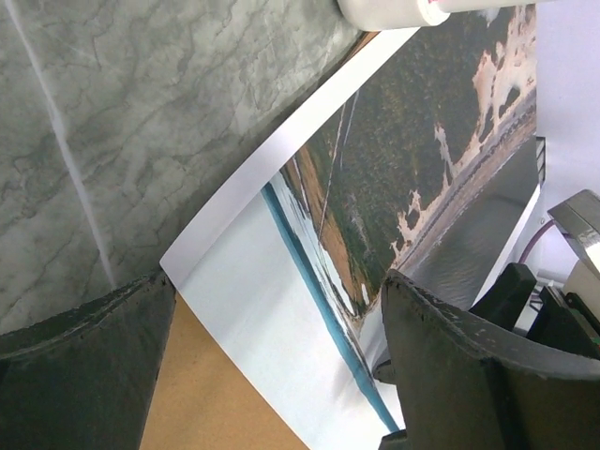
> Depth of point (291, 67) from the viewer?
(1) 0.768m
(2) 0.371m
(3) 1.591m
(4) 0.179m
(4)
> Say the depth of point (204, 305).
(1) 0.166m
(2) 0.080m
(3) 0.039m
(1)
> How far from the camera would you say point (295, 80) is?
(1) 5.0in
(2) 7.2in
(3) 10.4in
(2)
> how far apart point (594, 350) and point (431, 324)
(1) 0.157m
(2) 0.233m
(1)
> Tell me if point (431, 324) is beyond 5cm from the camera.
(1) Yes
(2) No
(1)
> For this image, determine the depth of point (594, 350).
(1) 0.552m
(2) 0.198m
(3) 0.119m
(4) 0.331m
(2)
